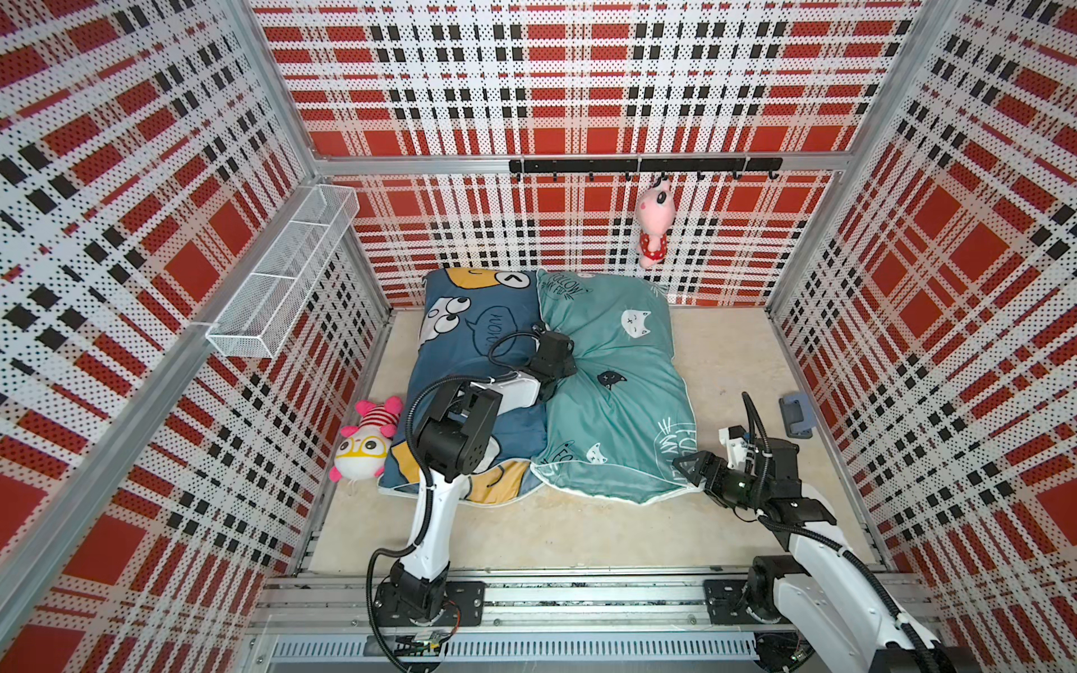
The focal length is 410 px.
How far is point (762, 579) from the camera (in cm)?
66.3
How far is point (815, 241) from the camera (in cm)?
104.7
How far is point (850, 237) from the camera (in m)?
0.953
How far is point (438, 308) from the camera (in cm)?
104.3
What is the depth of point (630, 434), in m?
0.893
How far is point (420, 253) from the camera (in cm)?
113.4
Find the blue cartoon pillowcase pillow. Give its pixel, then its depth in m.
(474, 322), 0.997 m
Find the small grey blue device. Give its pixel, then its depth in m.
(798, 417), 0.968 m
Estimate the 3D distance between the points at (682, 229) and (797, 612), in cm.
85.7
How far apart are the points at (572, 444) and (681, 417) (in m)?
0.247
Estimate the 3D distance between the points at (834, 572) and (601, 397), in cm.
51.0
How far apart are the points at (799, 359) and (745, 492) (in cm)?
60.1
